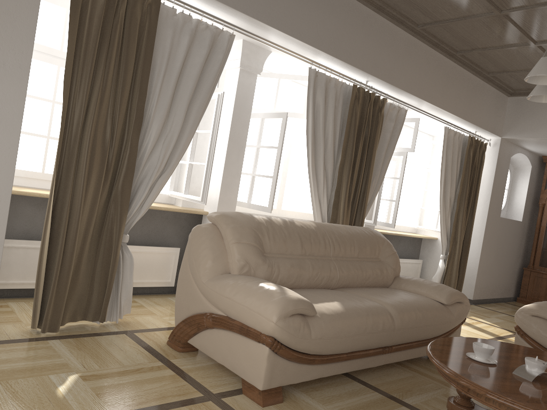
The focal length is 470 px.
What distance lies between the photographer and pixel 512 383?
214 centimetres

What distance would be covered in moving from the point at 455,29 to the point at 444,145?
162 centimetres

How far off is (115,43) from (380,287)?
2.62m

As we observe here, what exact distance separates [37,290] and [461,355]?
245cm

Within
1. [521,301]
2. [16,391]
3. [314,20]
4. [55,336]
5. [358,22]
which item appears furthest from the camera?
[521,301]

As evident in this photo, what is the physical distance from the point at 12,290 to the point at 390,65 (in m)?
3.81

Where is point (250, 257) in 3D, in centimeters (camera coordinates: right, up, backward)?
(-14, -32, -288)

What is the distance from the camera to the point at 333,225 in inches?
148

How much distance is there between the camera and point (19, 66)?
251cm

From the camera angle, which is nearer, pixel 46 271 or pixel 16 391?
pixel 16 391

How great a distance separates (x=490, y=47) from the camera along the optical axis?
4.87m

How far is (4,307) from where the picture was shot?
3.22 m

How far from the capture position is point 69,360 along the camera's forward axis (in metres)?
2.54

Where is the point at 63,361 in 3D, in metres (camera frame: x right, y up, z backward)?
(-1.12, -0.83, -2.52)

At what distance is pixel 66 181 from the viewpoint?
286cm

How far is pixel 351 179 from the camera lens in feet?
15.0

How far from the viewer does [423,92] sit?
5042mm

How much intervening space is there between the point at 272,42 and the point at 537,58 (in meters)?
3.04

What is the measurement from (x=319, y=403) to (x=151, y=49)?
2.39m

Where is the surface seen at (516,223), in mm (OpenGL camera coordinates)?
(3647, -277, -7115)

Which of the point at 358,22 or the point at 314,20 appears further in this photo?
the point at 358,22

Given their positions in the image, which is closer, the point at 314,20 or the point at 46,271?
the point at 46,271

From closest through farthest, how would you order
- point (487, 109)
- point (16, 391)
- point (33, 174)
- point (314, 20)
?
point (16, 391)
point (33, 174)
point (314, 20)
point (487, 109)
